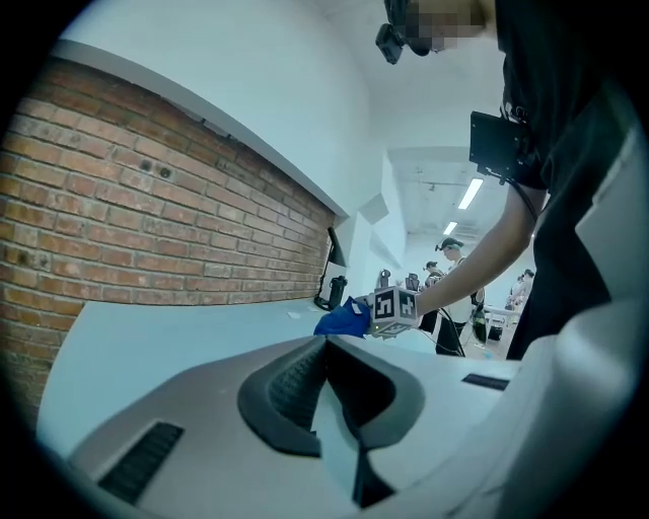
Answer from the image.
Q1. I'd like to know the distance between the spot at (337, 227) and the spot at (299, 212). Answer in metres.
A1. roughly 0.407m

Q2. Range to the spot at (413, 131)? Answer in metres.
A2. 1.057m, roughly.

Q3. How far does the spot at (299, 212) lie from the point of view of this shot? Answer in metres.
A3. 0.887m from the camera.

